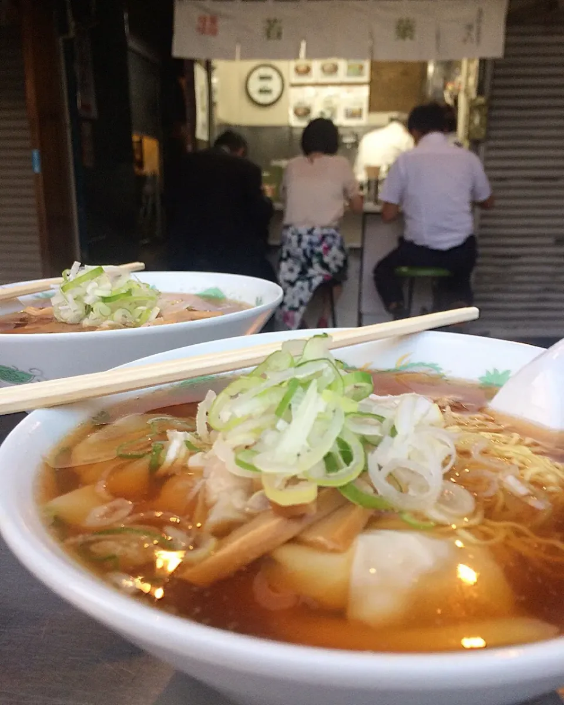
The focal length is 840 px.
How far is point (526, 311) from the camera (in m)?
5.88
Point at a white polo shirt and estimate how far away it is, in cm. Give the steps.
Location: (436, 191)
Edges: (433, 133), (439, 248)
Size in the image = √((439 - 433)² + (248 - 133)²) = 115 px
Real size ≈ 65.5 cm
Distance = focal length × real size / size in the image = 840 × 65.5 / 115 = 478.4 cm
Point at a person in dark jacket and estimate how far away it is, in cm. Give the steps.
Location: (220, 212)
Edges: (218, 137), (222, 271)
Size in the image = √((222 - 218)² + (271 - 137)²) = 134 px
Real size ≈ 77.0 cm
Distance = focal length × real size / size in the image = 840 × 77.0 / 134 = 482.7 cm
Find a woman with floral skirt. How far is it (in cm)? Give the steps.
Location: (314, 221)
Edges: (299, 327), (326, 120)
Size in the image = √((326 - 299)² + (327 - 120)²) = 209 px
Real size ≈ 122.8 cm
Distance = focal length × real size / size in the image = 840 × 122.8 / 209 = 493.6 cm
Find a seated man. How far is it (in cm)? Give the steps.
Location: (433, 211)
Edges: (435, 309), (439, 106)
Size in the image = √((439 - 435)² + (309 - 106)²) = 203 px
Real size ≈ 115.9 cm
Distance = focal length × real size / size in the image = 840 × 115.9 / 203 = 479.6 cm
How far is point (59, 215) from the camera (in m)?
5.17
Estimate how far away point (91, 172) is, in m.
5.33
